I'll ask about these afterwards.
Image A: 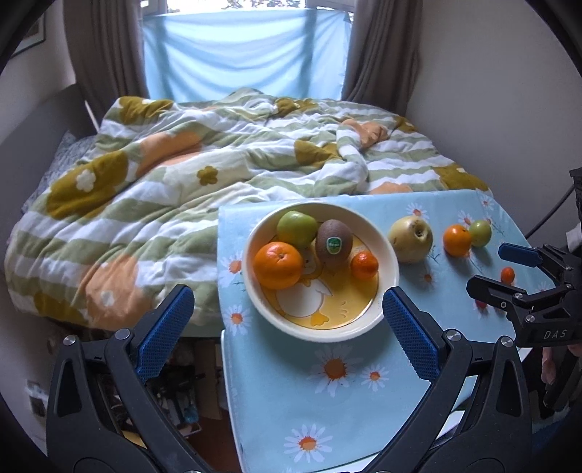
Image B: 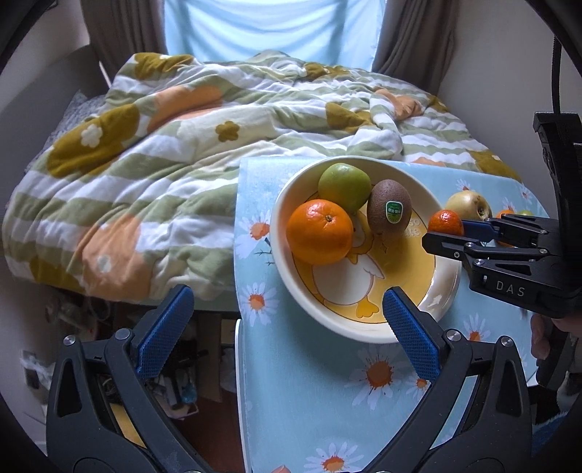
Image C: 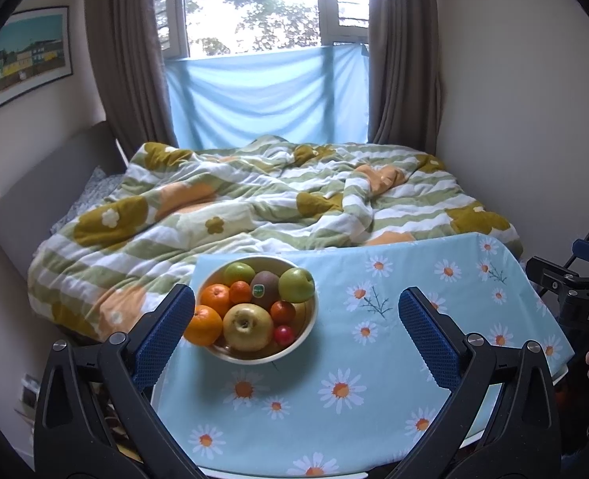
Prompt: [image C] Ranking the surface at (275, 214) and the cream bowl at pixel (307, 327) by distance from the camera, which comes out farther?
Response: surface at (275, 214)

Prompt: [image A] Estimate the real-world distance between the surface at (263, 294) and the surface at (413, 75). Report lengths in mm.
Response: 1554

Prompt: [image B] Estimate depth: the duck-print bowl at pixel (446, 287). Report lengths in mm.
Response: 172

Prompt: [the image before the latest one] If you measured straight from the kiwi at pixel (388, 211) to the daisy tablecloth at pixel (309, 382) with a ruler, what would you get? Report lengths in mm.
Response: 165

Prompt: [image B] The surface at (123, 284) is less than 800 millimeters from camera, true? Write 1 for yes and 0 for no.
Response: 1

